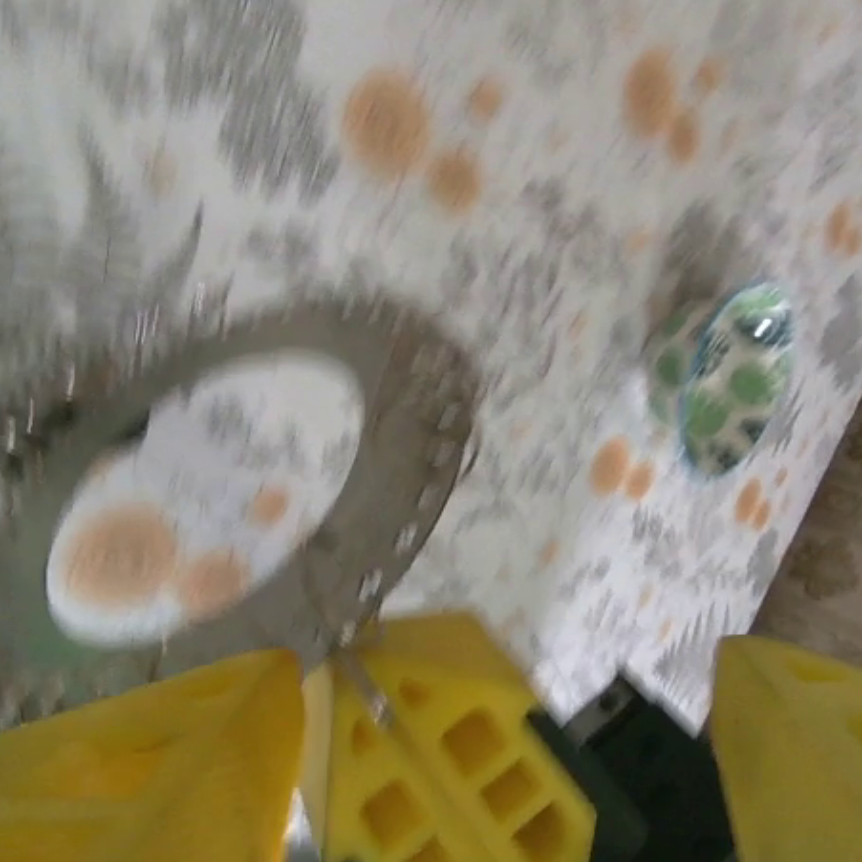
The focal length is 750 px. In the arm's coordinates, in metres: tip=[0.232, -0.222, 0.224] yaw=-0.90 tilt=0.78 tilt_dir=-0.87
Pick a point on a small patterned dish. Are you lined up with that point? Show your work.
Small patterned dish: at (727, 377)
Going straight down, the gripper lands at: (32, 325)
Offset right in the picture ≈ 0.381 m
Offset up in the picture ≈ -0.122 m
Picture right, in the arm's axes = (cos(yaw), sin(yaw)) = (cos(-0.90), sin(-0.90)) = (0.622, -0.783)
Picture up, in the arm's axes = (-sin(yaw), cos(yaw)) = (0.783, 0.622)
Move = offset right × picture right + offset up × picture up = 0.381 × (0.622, -0.783) + (-0.122) × (0.783, 0.622) = (0.141, -0.374) m
New position = tip + move = (0.232, -0.222) + (0.141, -0.374) = (0.373, -0.596) m
Distance to move = √(0.141² + (-0.374)²) = 0.400 m
Lined up (within 0.02 m)? 0.400 ≥ 0.02, so no
